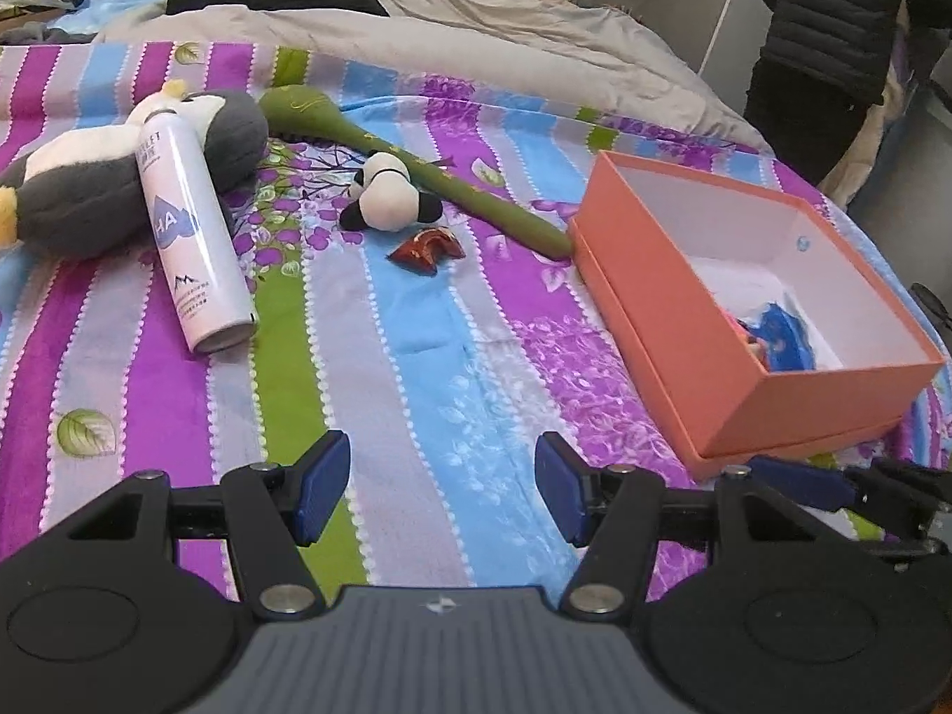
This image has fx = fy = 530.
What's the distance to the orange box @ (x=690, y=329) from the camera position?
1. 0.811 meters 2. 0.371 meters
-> 2.
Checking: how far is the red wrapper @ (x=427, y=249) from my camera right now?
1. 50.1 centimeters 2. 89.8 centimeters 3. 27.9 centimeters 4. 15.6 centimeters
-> 1.
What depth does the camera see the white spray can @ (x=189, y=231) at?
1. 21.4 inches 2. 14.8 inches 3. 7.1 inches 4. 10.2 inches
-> 2.
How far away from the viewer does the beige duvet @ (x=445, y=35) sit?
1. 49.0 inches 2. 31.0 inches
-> 2.
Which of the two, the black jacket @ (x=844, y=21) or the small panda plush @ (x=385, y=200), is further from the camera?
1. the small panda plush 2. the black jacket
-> 2.
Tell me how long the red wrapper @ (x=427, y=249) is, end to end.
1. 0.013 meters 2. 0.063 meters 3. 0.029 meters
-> 2.
